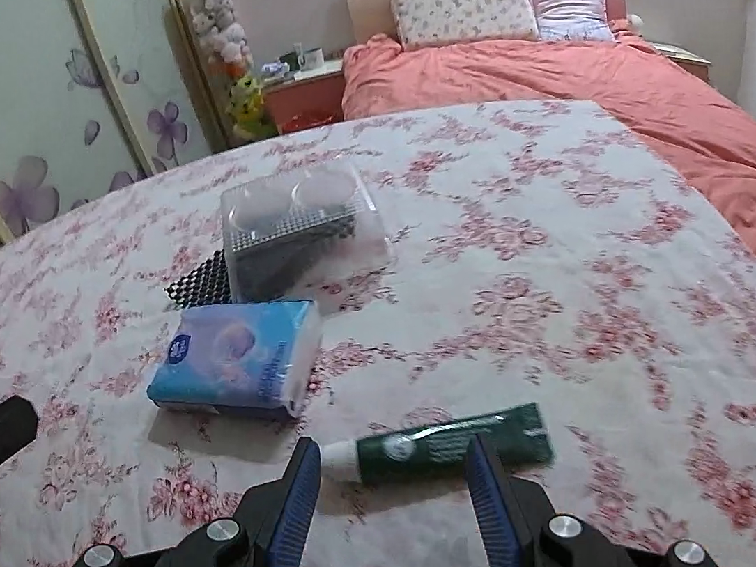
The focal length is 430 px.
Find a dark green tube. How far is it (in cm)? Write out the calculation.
Pixel: (439, 444)
Edge pixels: (432, 425), (438, 476)
Apparent size = sqrt((438 - 432)^2 + (476 - 425)^2) = 51 px
Actual size: about 1.7 cm
Depth = focal length * actual size / apparent size = 430 * 1.7 / 51 = 14.3 cm
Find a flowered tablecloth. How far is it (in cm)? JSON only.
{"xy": [536, 317], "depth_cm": 18.3}
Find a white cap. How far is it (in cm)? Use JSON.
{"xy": [341, 455], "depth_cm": 13.9}
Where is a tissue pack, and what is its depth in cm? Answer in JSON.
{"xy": [240, 363], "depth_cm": 16.2}
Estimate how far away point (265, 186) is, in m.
0.213
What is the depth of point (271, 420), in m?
0.166
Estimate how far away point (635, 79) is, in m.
1.165
